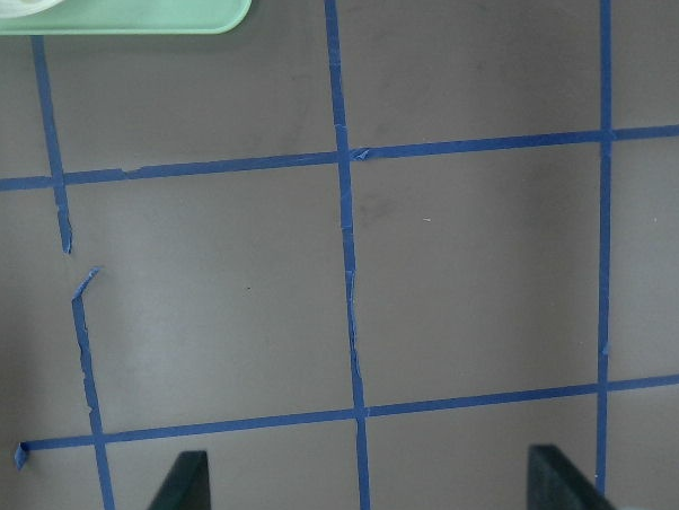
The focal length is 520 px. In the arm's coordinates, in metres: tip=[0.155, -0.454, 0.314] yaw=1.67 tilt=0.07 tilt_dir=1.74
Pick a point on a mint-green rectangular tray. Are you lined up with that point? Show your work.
Mint-green rectangular tray: pixel (77, 16)
Going straight down, the gripper lands at: (319, 300)
Offset right in the image ≈ -0.191 m
Offset up in the image ≈ 0.241 m
Image right, in the arm's axes = (cos(yaw), sin(yaw)) = (cos(1.67), sin(1.67)) = (-0.099, 0.995)
Image up, in the arm's axes = (-sin(yaw), cos(yaw)) = (-0.995, -0.099)
Move = offset right · image right + offset up · image up = -0.191 · (-0.099, 0.995) + 0.241 · (-0.995, -0.099) = (-0.221, -0.214) m
Goal = tip + move = (0.155, -0.454) + (-0.221, -0.214) = (-0.066, -0.668) m
Distance to move = √((-0.221)² + (-0.214)²) = 0.308 m
Lined up (within 0.02 m)? 0.308 ≥ 0.02, so no
